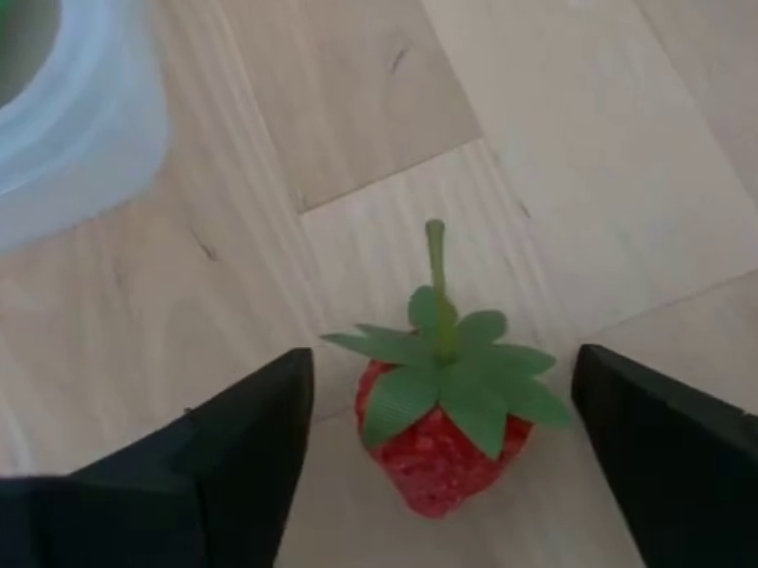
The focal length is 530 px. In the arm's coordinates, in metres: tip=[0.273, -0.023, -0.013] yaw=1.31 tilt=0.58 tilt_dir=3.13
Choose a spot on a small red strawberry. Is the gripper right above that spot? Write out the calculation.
Small red strawberry: at (440, 430)
Spot straight below the gripper: (444, 367)
Offset right in the picture: about 0.001 m
Offset up in the picture: about -0.011 m
Picture right, in the arm's axes = (cos(yaw), sin(yaw)) = (cos(1.31), sin(1.31)) = (0.258, 0.966)
Picture up, in the arm's axes = (-sin(yaw), cos(yaw)) = (-0.966, 0.258)
Move = offset right * picture right + offset up * picture up = 0.001 * (0.258, 0.966) + (-0.011) * (-0.966, 0.258) = (0.011, -0.002) m
Target = tip + move = (0.273, -0.023) + (0.011, -0.002) = (0.284, -0.025) m
Distance to move = sqrt(0.011^2 + (-0.002)^2) = 0.011 m
Lined up (within 0.02 m)? 0.011 < 0.02, so yes
